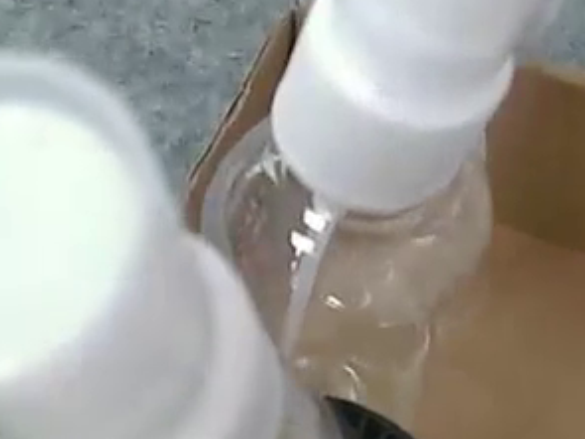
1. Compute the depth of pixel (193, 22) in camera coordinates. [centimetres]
26.3 cm
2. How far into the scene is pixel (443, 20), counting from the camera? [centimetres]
8.7 cm
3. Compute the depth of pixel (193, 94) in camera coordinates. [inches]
9.8 in
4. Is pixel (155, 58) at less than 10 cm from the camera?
no
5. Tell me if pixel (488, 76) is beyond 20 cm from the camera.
no
